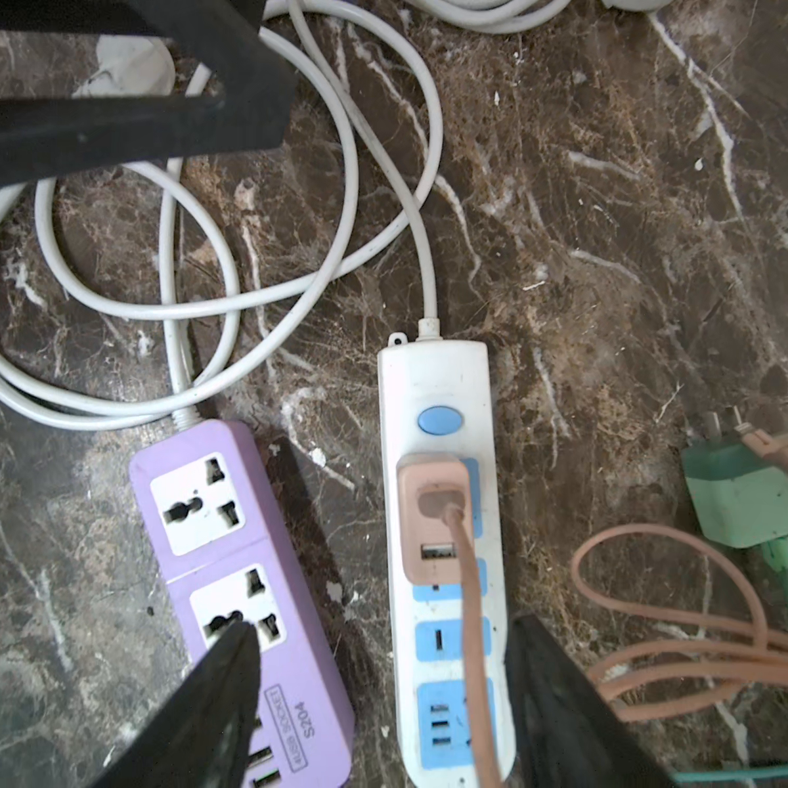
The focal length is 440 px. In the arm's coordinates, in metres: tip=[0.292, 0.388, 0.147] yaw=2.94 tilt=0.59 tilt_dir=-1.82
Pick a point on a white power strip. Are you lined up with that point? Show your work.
White power strip: pixel (434, 373)
Going straight down, the gripper lands at: (369, 528)
Offset right in the image ≈ 0.029 m
Offset up in the image ≈ 0.071 m
Image right, in the arm's axes = (cos(yaw), sin(yaw)) = (cos(2.94), sin(2.94)) = (-0.980, 0.200)
Image up, in the arm's axes = (-sin(yaw), cos(yaw)) = (-0.200, -0.980)
Move = offset right · image right + offset up · image up = 0.029 · (-0.980, 0.200) + 0.071 · (-0.200, -0.980) = (-0.043, -0.064) m
Goal = tip + move = (0.292, 0.388) + (-0.043, -0.064) = (0.249, 0.324) m
Length of the move = √((-0.043)² + (-0.064)²) = 0.077 m
Lined up (within 0.02 m)? 0.077 ≥ 0.02, so no
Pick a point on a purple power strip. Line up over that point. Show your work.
Purple power strip: pixel (197, 477)
Going straight down, the gripper lands at: (369, 528)
Offset right in the image ≈ -0.077 m
Offset up in the image ≈ 0.027 m
Image right, in the arm's axes = (cos(yaw), sin(yaw)) = (cos(2.94), sin(2.94)) = (-0.980, 0.200)
Image up, in the arm's axes = (-sin(yaw), cos(yaw)) = (-0.200, -0.980)
Move = offset right · image right + offset up · image up = -0.077 · (-0.980, 0.200) + 0.027 · (-0.200, -0.980) = (0.070, -0.042) m
Goal = tip + move = (0.292, 0.388) + (0.070, -0.042) = (0.362, 0.346) m
Length of the move = √(0.070² + (-0.042)²) = 0.082 m
Lined up before moving (within 0.02 m)? 0.082 ≥ 0.02, so no
